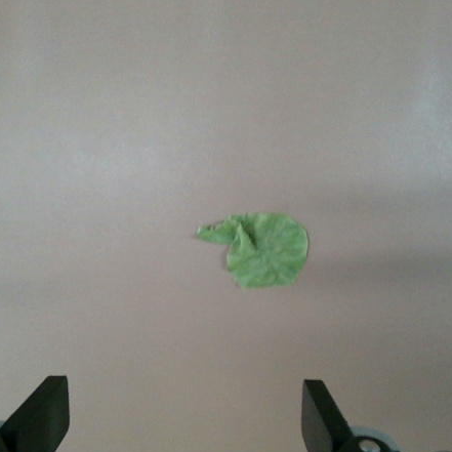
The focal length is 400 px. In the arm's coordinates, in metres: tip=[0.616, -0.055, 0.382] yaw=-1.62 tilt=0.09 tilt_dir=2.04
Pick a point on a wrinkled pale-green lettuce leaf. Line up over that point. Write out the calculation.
Wrinkled pale-green lettuce leaf: pixel (268, 242)
Going straight down, the gripper lands at: (225, 257)
Error right in the image ~ 0.057 m
Error up in the image ~ 0.021 m
Image right, in the arm's axes = (cos(yaw), sin(yaw)) = (cos(-1.62), sin(-1.62)) = (-0.049, -0.999)
Image up, in the arm's axes = (-sin(yaw), cos(yaw)) = (0.999, -0.049)
Move = error right * image right + error up * image up = 0.057 * (-0.049, -0.999) + 0.021 * (0.999, -0.049) = (0.018, -0.058) m
Goal = tip + move = (0.616, -0.055) + (0.018, -0.058) = (0.634, -0.113) m
Distance to move = sqrt(0.018**2 + (-0.058)**2) = 0.061 m
Already lined up (within 0.02 m)? 0.061 >= 0.02, so no
